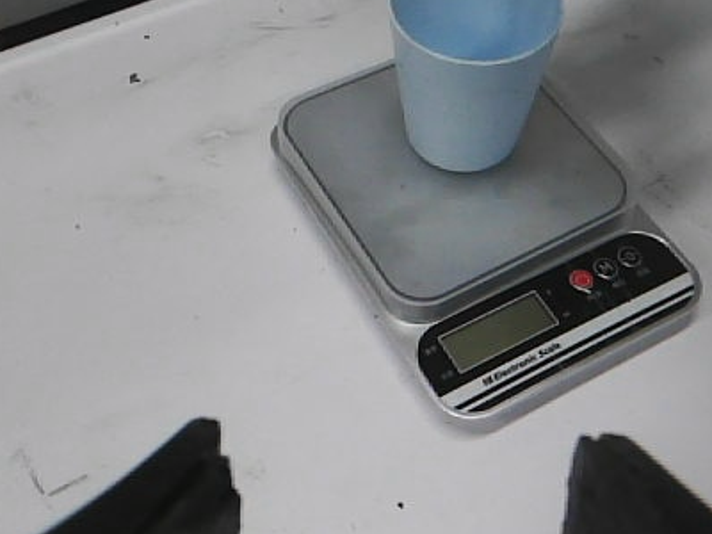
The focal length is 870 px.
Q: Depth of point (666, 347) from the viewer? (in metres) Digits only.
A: 0.411
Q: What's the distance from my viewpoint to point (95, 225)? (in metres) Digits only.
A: 0.465
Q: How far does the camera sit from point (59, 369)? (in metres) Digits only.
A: 0.417
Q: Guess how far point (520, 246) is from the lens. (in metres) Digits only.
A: 0.405
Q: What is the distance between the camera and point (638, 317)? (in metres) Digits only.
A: 0.400
